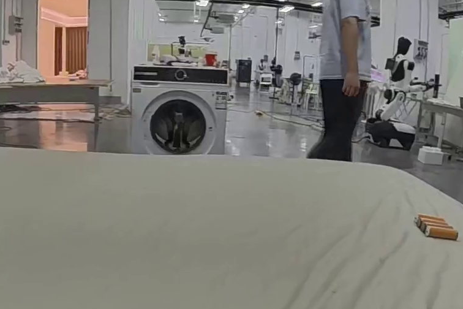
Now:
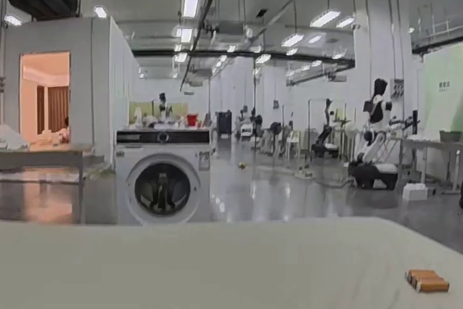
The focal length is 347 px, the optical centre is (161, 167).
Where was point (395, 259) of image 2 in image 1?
[406, 205]
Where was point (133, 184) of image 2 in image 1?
[149, 120]
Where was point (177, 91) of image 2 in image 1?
[198, 35]
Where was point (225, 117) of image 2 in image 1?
[245, 65]
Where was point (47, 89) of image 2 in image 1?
[65, 30]
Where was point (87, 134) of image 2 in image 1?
[104, 72]
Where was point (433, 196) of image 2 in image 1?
[448, 162]
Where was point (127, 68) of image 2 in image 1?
[147, 11]
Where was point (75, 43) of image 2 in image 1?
out of view
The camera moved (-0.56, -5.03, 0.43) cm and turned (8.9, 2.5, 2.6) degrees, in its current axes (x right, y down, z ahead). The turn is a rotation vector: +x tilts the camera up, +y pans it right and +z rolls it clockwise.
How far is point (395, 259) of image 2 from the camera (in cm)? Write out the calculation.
Same point in image 1: (406, 205)
Lens distortion: too large to triangulate
Depth by eye: about 71.4 cm
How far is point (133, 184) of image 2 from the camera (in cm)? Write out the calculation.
Same point in image 1: (149, 120)
Lens distortion: small
With the camera's turn undone = (149, 120) rotated by (-8.9, -2.5, -2.6) degrees = (133, 175)
Disparity in y = 175 - 184 = -9 px, too small to triangulate
Depth by eye: about 215.3 cm
